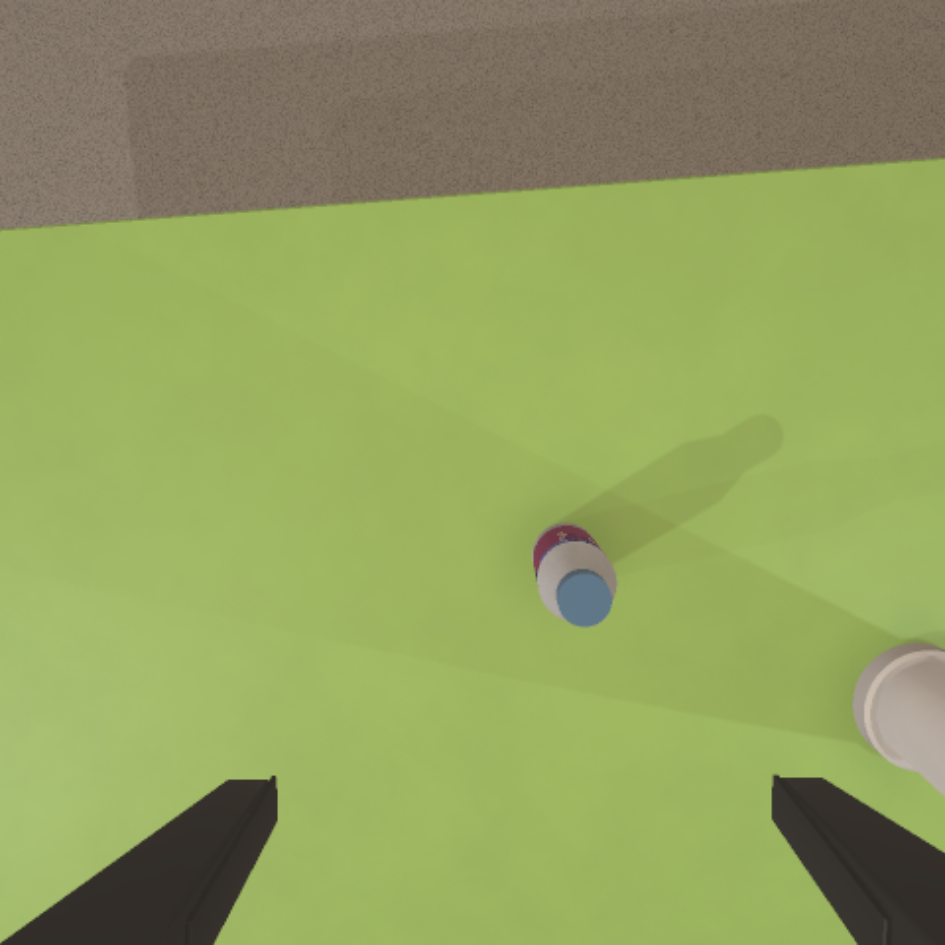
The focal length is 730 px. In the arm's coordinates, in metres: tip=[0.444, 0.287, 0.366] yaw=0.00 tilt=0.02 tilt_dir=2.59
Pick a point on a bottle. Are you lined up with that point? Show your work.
Bottle: pixel (573, 575)
Spot straight below the gripper: (509, 506)
Gap right in the image: about 0.035 m
Gap up in the image: about -0.022 m
Image right, in the arm's axes = (cos(yaw), sin(yaw)) = (cos(0.00), sin(0.00)) = (1.000, 0.000)
Image up, in the arm's axes = (-sin(yaw), cos(yaw)) = (0.000, 1.000)
Move = gap right * image right + gap up * image up = 0.035 * (1.000, 0.000) + (-0.022) * (0.000, 1.000) = (0.035, -0.022) m
New position = tip + move = (0.444, 0.287) + (0.035, -0.022) = (0.479, 0.265) m
Length of the move = sqrt(0.035^2 + (-0.022)^2) = 0.041 m
Lined up (within 0.02 m)? 0.041 >= 0.02, so no
